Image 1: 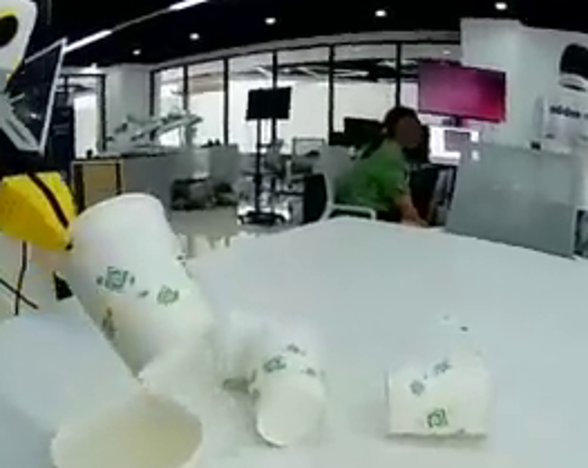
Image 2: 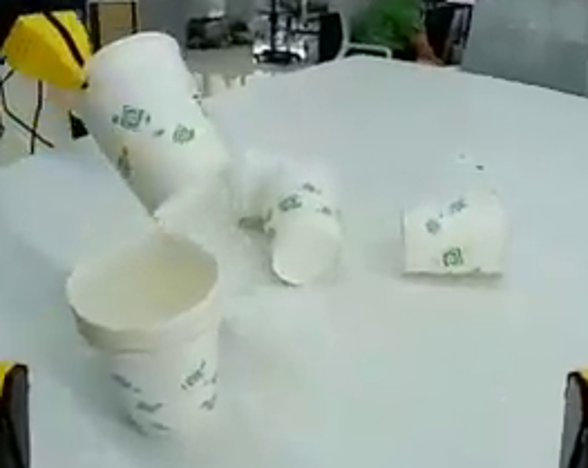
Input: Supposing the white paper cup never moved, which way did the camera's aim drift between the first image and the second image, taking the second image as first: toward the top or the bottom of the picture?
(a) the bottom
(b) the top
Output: b
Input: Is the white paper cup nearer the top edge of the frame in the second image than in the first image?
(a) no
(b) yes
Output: b
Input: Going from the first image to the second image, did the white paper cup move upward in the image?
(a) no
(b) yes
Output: b
